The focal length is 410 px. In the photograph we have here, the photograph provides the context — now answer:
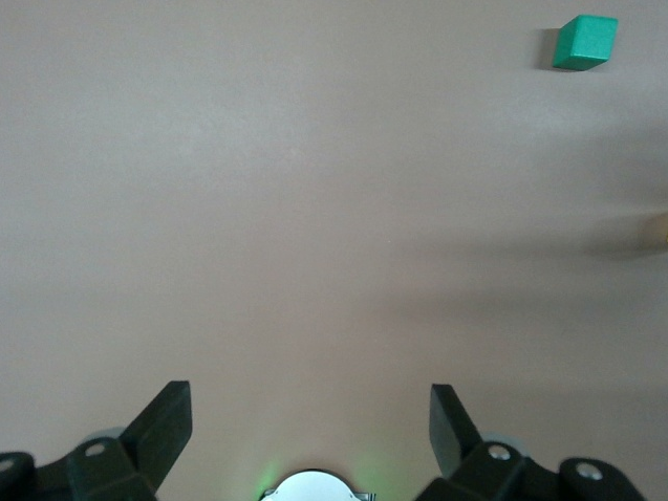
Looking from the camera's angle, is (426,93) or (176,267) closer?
(426,93)

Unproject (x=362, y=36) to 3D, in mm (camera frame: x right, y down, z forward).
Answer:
(39, -294, 558)

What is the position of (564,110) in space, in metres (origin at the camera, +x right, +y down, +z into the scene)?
(0.324, -0.197, 0.566)

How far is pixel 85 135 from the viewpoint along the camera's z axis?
0.598 m

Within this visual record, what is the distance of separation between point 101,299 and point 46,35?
38.9cm

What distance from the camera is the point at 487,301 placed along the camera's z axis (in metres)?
0.620

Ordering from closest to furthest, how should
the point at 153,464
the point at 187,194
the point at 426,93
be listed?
the point at 153,464 < the point at 426,93 < the point at 187,194

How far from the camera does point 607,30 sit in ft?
1.646

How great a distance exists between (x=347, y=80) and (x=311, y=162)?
0.125 m

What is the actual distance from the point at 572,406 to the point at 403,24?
0.637 meters

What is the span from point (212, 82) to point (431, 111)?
1.026ft

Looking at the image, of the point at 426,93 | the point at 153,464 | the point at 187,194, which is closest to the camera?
the point at 153,464

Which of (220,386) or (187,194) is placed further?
(220,386)

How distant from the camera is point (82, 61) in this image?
579mm

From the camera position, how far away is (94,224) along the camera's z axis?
622 mm

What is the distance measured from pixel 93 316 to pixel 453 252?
576mm

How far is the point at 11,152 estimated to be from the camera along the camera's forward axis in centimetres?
60.7

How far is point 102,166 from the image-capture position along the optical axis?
0.605 m

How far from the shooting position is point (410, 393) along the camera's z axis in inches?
25.71

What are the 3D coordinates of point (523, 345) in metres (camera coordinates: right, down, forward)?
(0.298, 0.149, 0.630)

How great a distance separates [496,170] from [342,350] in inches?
14.08

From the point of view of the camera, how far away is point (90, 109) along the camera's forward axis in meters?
0.590

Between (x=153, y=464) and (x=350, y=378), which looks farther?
(x=350, y=378)
